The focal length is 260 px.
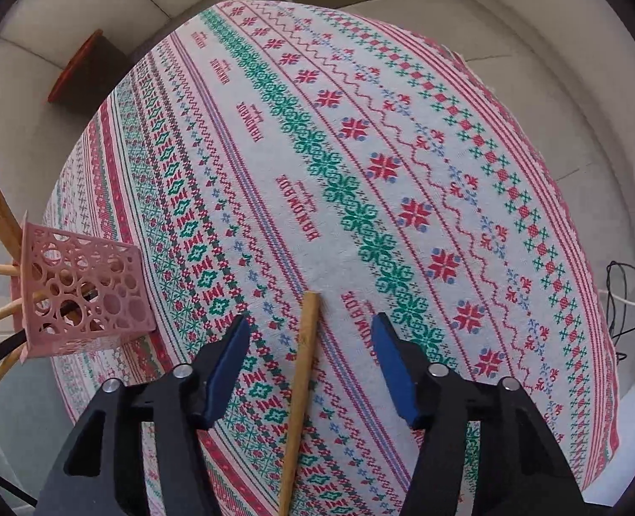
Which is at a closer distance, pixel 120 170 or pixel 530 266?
pixel 530 266

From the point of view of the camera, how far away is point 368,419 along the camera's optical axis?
11.5cm

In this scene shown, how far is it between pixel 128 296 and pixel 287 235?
0.115 meters

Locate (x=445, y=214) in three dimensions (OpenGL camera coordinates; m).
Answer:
(0.062, 0.021, -0.115)

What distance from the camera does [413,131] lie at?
0.121 metres

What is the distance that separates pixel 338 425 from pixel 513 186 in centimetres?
15.8

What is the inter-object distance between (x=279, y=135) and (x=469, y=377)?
6.62 inches

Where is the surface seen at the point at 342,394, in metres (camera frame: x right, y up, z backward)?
(0.013, -0.070, -0.120)

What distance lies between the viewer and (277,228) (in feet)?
0.442

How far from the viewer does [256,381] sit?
131mm

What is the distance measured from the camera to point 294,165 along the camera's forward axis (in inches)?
5.33

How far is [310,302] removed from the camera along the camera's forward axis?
0.404 feet

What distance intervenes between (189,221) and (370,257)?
4.43 inches

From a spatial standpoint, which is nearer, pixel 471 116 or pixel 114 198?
pixel 471 116

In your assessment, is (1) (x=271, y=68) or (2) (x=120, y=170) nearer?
(1) (x=271, y=68)

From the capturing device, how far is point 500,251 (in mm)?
106

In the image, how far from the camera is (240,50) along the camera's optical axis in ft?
0.508

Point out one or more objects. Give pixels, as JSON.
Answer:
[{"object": "cable", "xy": [624, 297]}, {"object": "holder", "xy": [84, 297]}]
